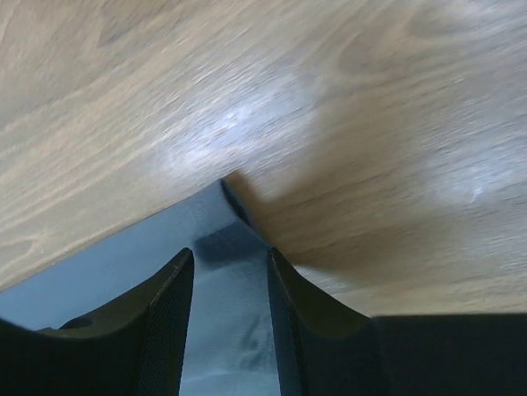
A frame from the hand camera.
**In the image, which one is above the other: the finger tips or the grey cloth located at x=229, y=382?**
In the image, the finger tips are above the grey cloth located at x=229, y=382.

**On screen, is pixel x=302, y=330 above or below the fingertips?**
In the camera image, pixel x=302, y=330 is below the fingertips.

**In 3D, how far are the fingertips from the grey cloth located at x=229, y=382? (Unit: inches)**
The fingertips are 3.6 inches from the grey cloth located at x=229, y=382.

